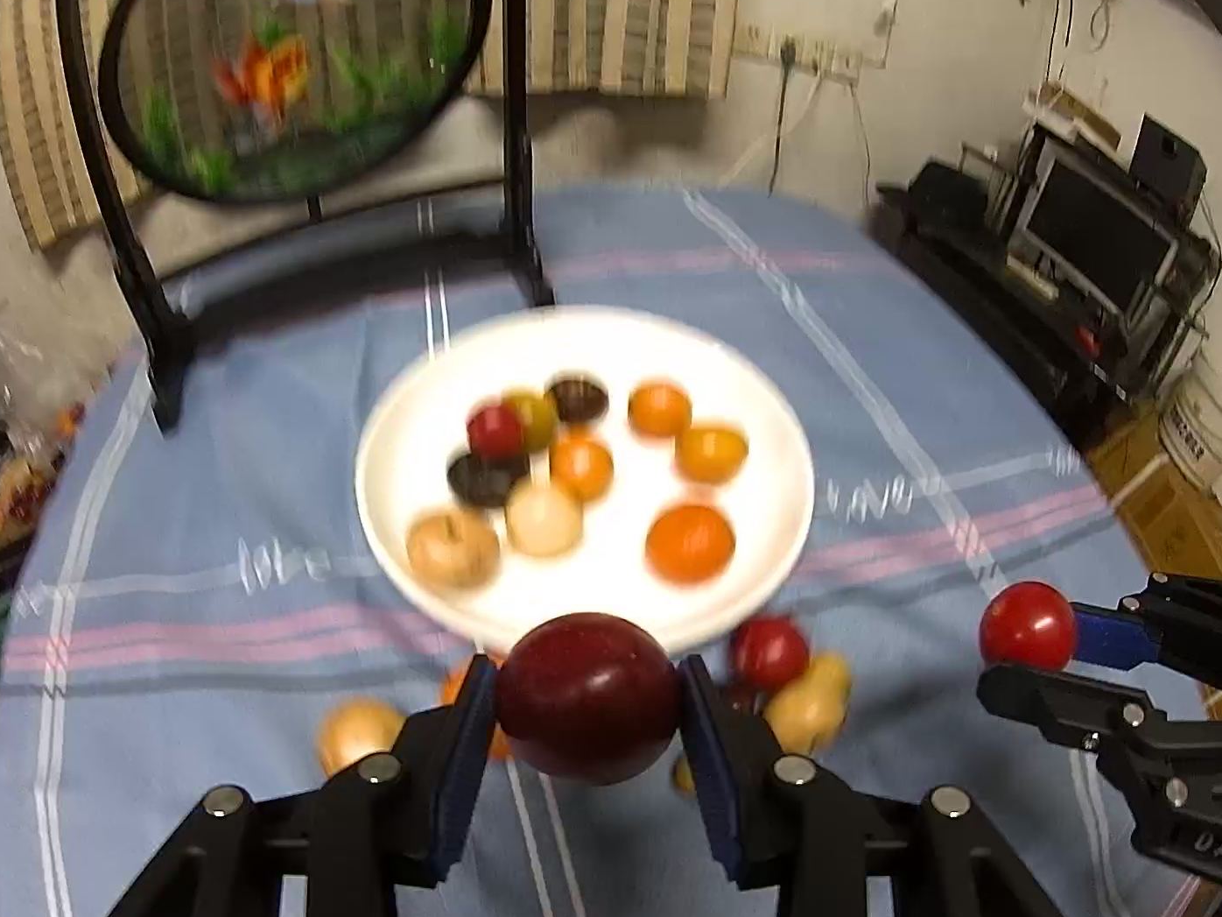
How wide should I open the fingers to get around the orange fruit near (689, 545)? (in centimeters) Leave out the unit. 4.3
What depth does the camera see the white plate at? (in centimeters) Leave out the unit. 31.1
